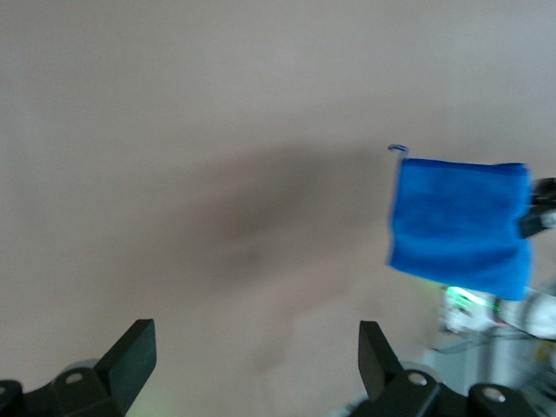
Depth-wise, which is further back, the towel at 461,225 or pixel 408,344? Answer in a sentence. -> Between pixel 408,344 and the towel at 461,225, the one that lies farther from the camera is pixel 408,344.
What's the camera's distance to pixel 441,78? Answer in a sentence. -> From the viewpoint of this photo, pixel 441,78 is 829 mm away.
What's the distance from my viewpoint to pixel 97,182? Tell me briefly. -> Pixel 97,182 sits 534 mm from the camera.
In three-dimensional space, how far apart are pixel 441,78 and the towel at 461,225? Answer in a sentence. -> A string stretched from pixel 441,78 to the towel at 461,225 would measure 497 mm.
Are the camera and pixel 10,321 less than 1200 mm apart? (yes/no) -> yes
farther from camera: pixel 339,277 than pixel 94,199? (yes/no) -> yes
